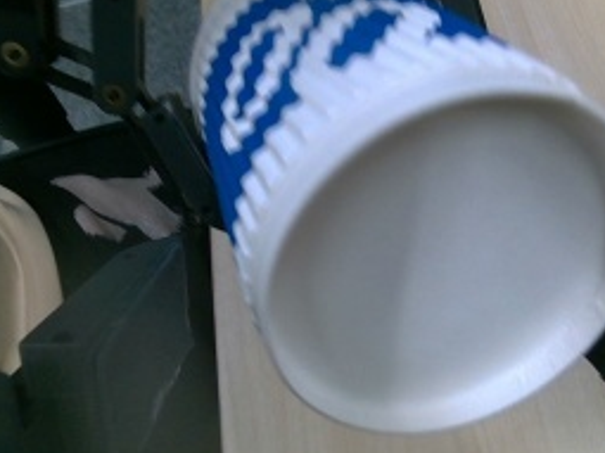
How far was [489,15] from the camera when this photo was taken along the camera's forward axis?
22.0 cm

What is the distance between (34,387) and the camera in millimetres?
66

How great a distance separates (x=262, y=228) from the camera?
0.211 ft

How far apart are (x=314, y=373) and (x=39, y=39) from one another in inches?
3.84

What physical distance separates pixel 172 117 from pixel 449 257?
8.2 centimetres

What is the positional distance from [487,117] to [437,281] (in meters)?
0.026

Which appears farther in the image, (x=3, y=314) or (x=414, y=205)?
(x=3, y=314)

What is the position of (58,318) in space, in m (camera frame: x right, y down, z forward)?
(-0.033, 0.012, 0.071)

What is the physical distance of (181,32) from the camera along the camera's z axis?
1.099m

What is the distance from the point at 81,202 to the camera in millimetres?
338

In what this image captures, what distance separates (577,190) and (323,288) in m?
0.039

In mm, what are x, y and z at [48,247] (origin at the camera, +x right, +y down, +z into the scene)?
(-154, 13, 324)

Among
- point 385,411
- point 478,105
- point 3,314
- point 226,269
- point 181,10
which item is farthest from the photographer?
point 181,10

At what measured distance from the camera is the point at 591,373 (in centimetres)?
16.1

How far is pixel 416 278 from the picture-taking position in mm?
75

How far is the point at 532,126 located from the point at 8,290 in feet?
0.998

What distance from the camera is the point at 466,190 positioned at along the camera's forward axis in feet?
0.227

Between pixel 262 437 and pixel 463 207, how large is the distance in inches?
5.31

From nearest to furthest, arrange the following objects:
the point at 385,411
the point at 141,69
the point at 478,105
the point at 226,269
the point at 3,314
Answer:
1. the point at 478,105
2. the point at 385,411
3. the point at 141,69
4. the point at 226,269
5. the point at 3,314

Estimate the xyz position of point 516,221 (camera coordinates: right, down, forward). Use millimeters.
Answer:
(31, -1, 73)

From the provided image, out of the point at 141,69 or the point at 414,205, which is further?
the point at 141,69

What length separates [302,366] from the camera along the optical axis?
2.94 inches
